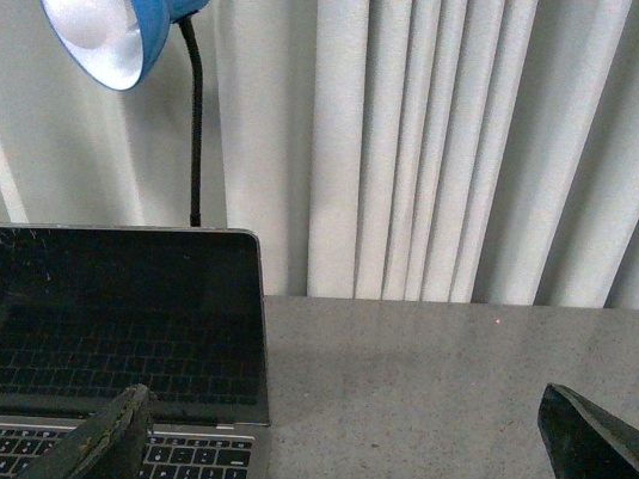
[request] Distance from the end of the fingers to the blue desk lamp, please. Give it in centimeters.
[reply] 36.8cm.
